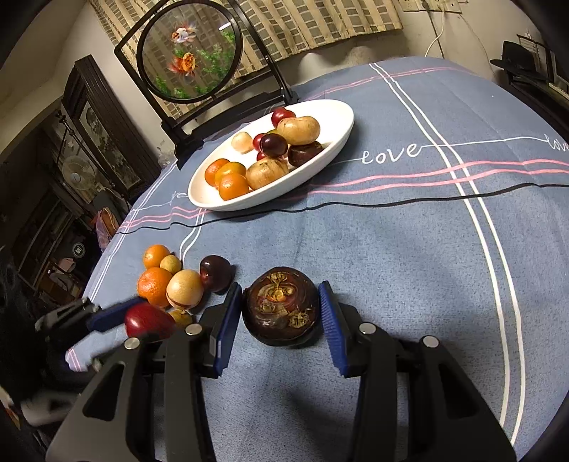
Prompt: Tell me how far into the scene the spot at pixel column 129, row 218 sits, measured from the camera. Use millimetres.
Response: Roughly 469 mm from the viewpoint.

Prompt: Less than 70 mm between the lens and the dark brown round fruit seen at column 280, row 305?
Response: no

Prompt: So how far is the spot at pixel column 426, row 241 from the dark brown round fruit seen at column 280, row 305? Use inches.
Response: roughly 4.1 in

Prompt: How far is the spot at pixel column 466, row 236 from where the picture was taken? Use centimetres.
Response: Roughly 10.9 cm from the viewpoint.

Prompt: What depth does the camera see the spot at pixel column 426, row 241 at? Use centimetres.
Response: 12.4 cm, roughly.

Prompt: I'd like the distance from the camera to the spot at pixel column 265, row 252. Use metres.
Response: I'd estimate 0.192 m.

